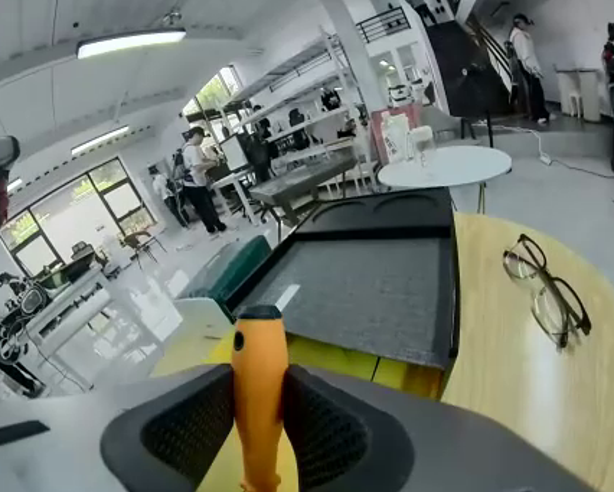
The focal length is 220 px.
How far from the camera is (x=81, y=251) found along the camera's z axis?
303.2 cm

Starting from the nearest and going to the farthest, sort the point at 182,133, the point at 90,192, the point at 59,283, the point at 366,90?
the point at 59,283, the point at 366,90, the point at 90,192, the point at 182,133

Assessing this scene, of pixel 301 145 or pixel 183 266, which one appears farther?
pixel 301 145

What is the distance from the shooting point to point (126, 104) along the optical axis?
2.894 meters

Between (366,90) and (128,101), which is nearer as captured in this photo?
(366,90)

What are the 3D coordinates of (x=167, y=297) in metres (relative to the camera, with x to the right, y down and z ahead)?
(-1.701, 0.639, 2.290)

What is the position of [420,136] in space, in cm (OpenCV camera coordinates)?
(35.8, -33.5, 63.3)

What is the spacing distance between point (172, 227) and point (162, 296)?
3.650 m

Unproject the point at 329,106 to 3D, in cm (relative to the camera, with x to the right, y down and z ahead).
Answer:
(59.3, -309.6, 453.7)

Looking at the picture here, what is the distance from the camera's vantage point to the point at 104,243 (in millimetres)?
3945

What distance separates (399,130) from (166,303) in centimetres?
270.2

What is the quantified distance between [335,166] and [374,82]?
196.4 cm

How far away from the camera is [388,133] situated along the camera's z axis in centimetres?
81.9

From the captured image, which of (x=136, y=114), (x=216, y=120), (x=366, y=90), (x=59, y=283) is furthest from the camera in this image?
(x=216, y=120)

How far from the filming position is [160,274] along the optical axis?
2990 millimetres

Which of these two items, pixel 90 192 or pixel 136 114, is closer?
pixel 136 114

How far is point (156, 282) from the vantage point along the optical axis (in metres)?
2.820

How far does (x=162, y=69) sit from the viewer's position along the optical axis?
2.621 metres

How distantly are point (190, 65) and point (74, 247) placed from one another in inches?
171.65

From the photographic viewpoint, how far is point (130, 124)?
3.668 m

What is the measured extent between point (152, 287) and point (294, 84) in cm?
850.2

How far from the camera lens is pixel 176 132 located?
533.0 centimetres

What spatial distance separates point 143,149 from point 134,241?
9.822 feet
